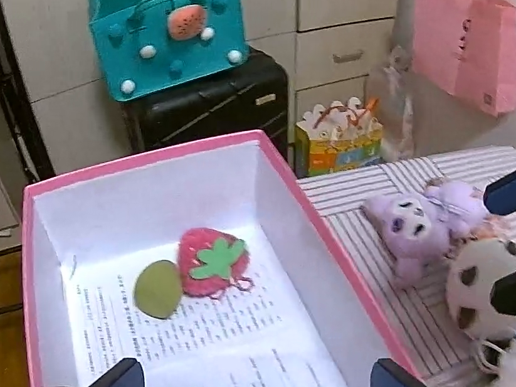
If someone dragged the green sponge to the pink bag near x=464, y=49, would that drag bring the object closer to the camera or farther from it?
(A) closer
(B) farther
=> (B) farther
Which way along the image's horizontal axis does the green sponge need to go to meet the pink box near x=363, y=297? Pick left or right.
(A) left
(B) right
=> (B) right
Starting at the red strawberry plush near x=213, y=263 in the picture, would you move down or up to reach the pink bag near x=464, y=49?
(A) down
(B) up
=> (B) up
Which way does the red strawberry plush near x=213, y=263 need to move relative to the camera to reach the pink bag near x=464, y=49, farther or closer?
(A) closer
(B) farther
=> (B) farther
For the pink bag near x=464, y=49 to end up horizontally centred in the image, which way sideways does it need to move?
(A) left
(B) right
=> (A) left
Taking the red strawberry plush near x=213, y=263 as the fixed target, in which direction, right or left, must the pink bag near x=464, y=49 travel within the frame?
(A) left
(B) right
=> (A) left
